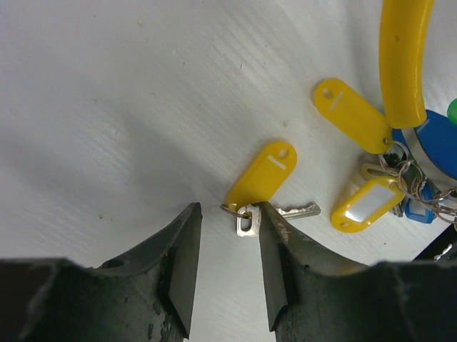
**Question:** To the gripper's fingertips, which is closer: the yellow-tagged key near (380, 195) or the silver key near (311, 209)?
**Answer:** The silver key

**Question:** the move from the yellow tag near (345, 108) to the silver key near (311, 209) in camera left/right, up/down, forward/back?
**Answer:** 9mm to the left; 54mm down; 27mm forward

